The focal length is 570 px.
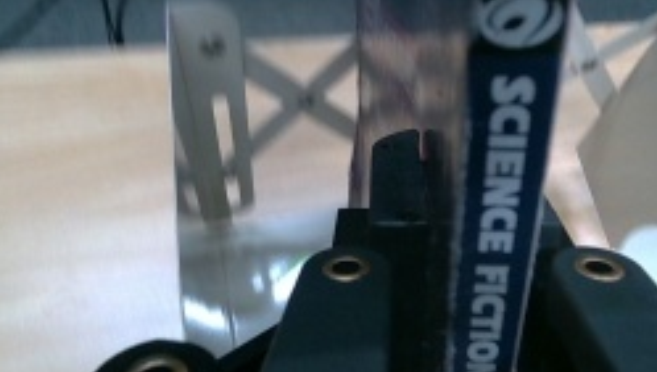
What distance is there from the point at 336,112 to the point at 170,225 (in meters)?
0.129

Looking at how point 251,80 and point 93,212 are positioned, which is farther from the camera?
point 93,212

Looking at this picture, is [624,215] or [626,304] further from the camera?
[624,215]

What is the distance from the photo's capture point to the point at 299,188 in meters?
0.360

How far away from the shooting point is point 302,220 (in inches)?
13.76

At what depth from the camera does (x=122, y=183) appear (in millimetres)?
356

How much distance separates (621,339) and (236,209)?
287mm

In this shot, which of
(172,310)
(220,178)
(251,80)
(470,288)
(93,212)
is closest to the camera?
(470,288)

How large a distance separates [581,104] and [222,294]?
285 millimetres

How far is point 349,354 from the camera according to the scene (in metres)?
0.061

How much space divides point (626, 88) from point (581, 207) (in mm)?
93

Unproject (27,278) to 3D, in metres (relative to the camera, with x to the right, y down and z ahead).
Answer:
(-0.159, 0.049, 0.325)

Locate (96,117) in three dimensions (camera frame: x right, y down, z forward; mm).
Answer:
(-147, -44, 378)

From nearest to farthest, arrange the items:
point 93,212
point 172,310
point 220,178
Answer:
point 220,178
point 172,310
point 93,212

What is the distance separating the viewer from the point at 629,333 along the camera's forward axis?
2.41 inches

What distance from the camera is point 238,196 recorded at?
1.059 ft

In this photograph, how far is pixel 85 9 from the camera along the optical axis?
49.56 inches

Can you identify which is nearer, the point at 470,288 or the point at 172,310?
the point at 470,288

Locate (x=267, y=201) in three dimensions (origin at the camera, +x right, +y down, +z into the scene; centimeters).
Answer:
(-3.6, 0.9, 35.5)

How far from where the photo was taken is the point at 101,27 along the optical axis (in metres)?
1.238

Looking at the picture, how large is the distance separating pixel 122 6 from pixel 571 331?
136.4cm

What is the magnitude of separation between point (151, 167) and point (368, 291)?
1.029ft

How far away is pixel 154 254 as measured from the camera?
13.19 inches
